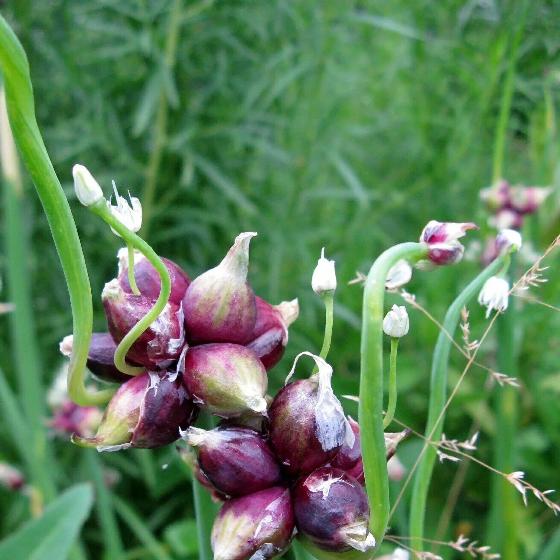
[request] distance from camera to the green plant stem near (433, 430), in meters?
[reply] 0.20 meters.
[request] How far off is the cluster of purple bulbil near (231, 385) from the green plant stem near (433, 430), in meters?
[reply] 0.05 meters.
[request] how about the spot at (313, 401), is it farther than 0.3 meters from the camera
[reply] No.
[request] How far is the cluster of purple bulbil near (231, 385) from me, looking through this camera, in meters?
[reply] 0.17 meters.
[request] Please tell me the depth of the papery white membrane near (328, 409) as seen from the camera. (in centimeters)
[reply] 17 centimeters.
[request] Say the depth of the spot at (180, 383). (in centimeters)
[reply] 18 centimeters.
